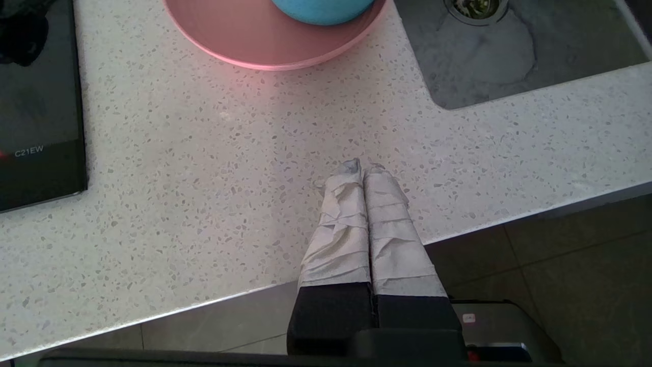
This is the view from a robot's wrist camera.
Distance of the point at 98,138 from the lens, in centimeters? Around 27.5 cm.
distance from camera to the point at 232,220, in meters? I'd say 0.256 m.
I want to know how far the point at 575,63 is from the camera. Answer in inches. About 11.2 in.
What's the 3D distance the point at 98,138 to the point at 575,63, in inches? It's about 16.4 in.
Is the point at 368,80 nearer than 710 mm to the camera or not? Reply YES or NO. YES
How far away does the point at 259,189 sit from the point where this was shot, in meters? I'd say 0.262 m.
